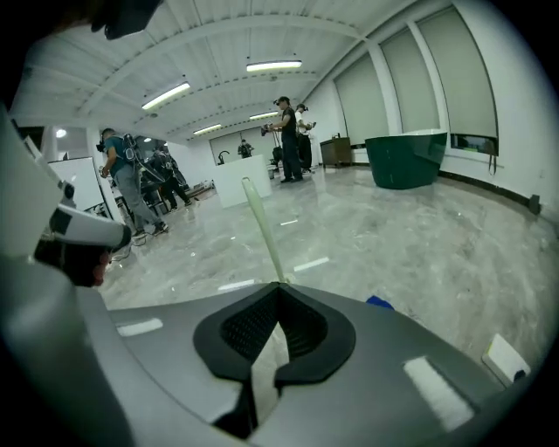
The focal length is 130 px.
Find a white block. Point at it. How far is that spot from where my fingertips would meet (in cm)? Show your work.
Where the fingertips would meet: at (271, 280), depth ≈ 10.7 cm
White block: at (228, 175), depth ≈ 159.9 cm
Ahead = object depth - fingertip depth = 159.9 - 10.7 = 149.2 cm
Right of the fingertips ≈ -65.3 cm
Down from the fingertips ≈ -60.2 cm
Distance = √(ahead² + right² + down²) = √(149.2² + (-65.3)² + (-60.2)²) = 173.6 cm
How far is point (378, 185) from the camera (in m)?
1.194
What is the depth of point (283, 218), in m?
0.999
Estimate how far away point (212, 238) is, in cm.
95.0
